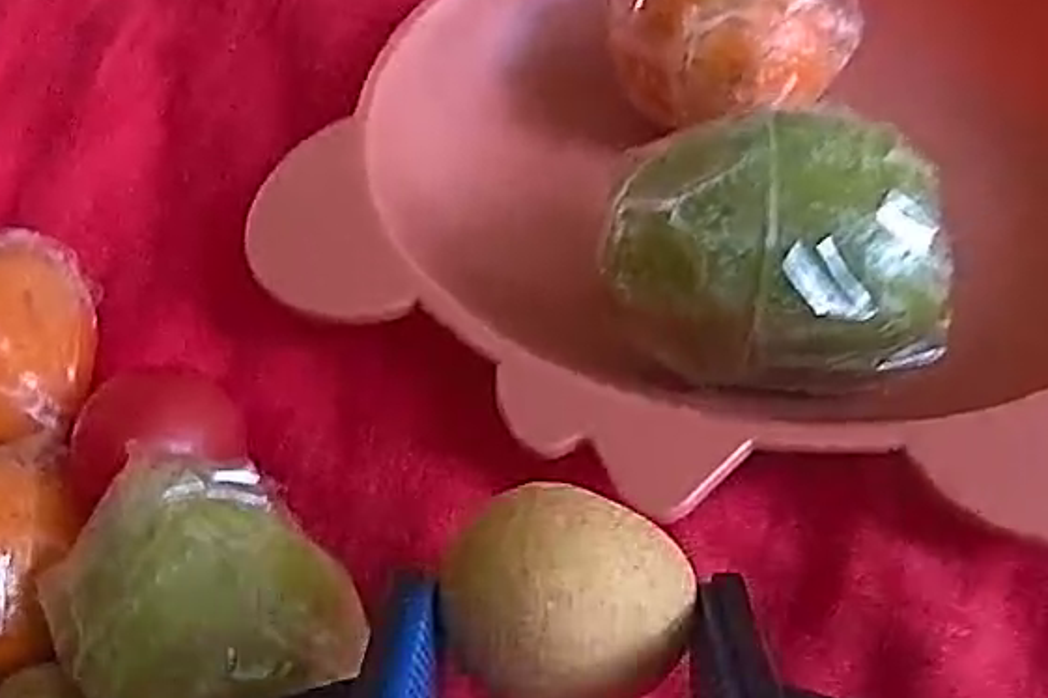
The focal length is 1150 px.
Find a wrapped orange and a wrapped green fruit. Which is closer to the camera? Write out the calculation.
Wrapped orange: pixel (725, 30), depth ≈ 20.4 cm
Wrapped green fruit: pixel (772, 254), depth ≈ 15.5 cm
Depths: 15.5 < 20.4
Answer: wrapped green fruit
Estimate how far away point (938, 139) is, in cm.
20.8
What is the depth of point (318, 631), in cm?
13.8
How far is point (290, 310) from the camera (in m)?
0.184
